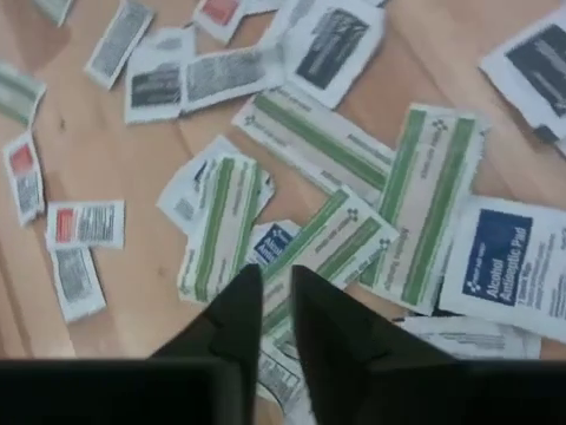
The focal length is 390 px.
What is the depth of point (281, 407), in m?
0.190
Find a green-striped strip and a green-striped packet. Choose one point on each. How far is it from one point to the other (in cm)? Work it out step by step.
Green-striped strip: pixel (361, 167), depth ≈ 18.2 cm
Green-striped packet: pixel (440, 152), depth ≈ 16.9 cm
Difference across the image ≈ 3.1 cm
Depth difference = 18.2 − 16.9 = 1.3 cm
Distance = √(difference across the image² + depth difference²) = √(3.1² + 1.3²) = 3.4 cm
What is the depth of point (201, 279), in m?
0.212
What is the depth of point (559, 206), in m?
0.151
